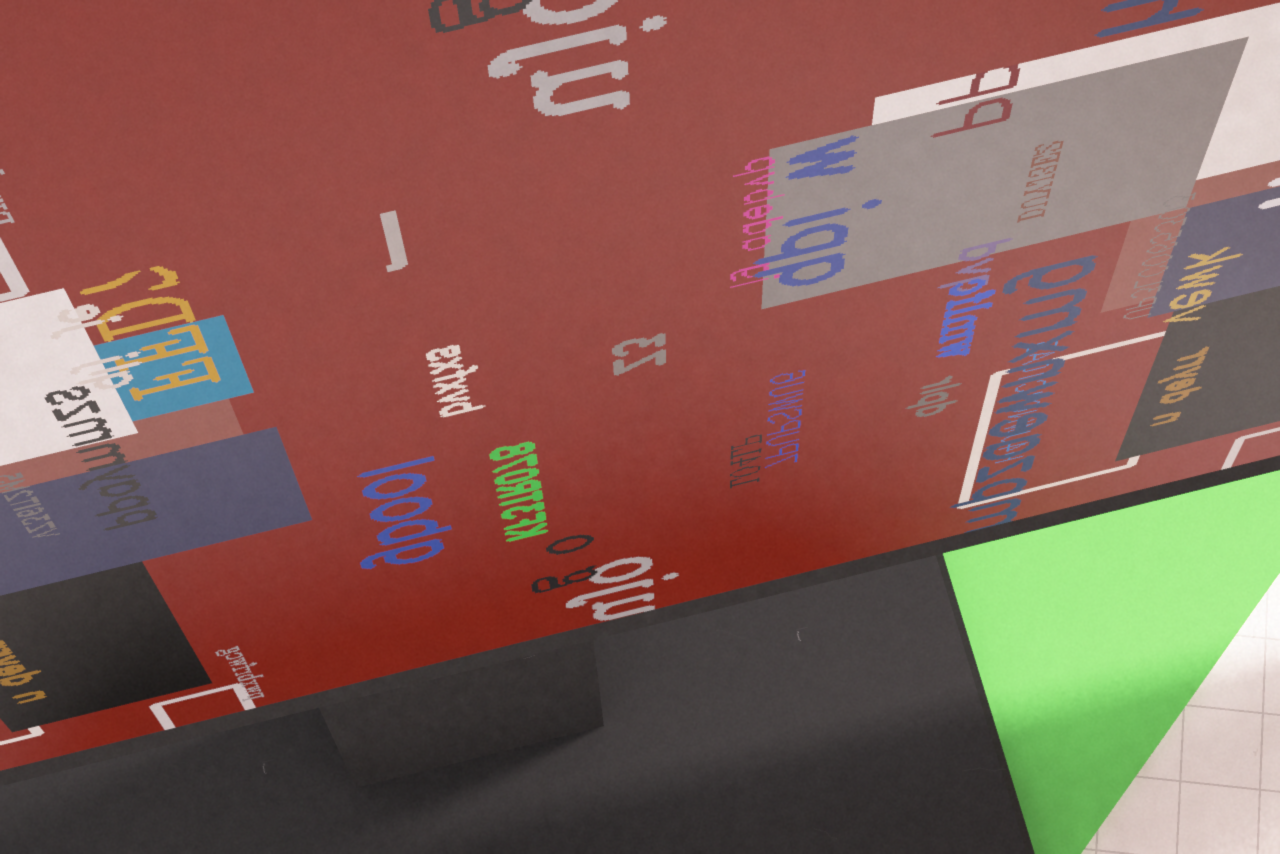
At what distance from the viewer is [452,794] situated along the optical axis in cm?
61.3

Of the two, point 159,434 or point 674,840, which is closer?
point 159,434

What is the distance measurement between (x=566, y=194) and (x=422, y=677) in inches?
7.42

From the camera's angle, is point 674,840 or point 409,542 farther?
point 674,840

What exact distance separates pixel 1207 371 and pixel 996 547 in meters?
0.18

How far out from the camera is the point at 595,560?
0.48 meters

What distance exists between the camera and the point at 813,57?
0.33 metres

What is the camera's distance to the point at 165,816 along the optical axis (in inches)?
24.13

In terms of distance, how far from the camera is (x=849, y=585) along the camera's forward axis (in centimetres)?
62.9

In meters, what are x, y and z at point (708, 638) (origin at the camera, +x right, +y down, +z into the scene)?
(0.015, 0.046, 0.625)

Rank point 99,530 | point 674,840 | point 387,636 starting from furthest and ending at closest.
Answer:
point 674,840 → point 387,636 → point 99,530

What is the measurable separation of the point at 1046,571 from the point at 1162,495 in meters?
0.11

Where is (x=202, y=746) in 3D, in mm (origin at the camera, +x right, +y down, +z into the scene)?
(-95, 69, 618)

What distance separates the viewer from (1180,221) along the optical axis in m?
0.41

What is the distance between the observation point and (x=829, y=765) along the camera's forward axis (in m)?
0.61

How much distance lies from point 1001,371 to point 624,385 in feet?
0.22

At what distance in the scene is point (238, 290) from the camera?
352 millimetres

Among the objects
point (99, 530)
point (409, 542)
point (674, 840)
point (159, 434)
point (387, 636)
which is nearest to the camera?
point (159, 434)

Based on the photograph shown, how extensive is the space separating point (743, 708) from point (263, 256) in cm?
29.4

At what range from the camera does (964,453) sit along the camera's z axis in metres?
0.48

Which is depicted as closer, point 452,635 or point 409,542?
point 409,542

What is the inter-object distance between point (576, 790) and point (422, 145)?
0.31 metres

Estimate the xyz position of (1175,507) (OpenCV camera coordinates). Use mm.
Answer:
(121, 18, 644)
